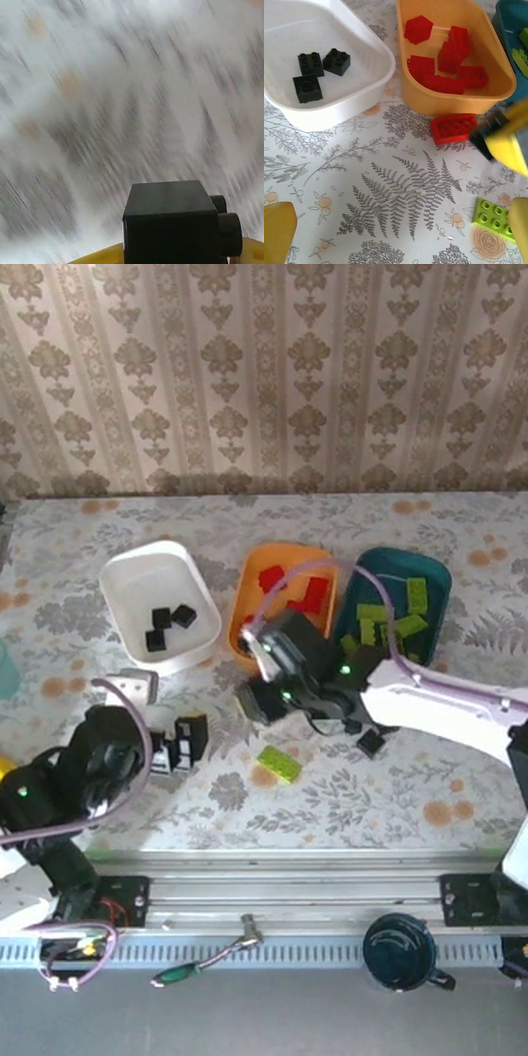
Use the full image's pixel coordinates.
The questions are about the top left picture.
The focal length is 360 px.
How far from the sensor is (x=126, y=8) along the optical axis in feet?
0.805

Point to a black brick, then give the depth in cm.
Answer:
(175, 243), 7.2 cm

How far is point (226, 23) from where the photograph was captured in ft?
0.696

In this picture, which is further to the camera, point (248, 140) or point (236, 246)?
point (248, 140)

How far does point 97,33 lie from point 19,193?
12.2 cm

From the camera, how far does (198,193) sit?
0.292 ft

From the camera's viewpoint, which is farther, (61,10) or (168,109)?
(61,10)

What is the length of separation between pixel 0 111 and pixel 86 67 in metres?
0.076

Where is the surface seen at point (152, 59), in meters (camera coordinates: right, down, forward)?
(0.013, -0.047, 0.230)

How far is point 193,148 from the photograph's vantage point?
209 millimetres

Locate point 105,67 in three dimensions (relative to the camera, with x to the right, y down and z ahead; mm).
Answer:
(-17, -43, 245)

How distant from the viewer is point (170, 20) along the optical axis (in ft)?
0.752

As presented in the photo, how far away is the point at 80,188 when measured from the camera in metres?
0.238

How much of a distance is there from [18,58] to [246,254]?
24.2cm

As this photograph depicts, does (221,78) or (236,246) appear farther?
(221,78)

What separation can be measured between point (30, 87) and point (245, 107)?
155 millimetres

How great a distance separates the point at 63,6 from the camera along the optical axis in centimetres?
27.0

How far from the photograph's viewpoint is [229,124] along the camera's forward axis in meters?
0.202
